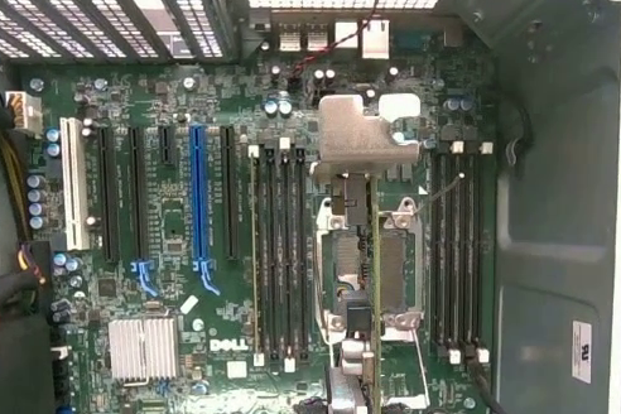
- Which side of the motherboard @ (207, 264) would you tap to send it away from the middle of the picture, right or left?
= right
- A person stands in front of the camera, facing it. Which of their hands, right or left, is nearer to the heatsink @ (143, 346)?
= right
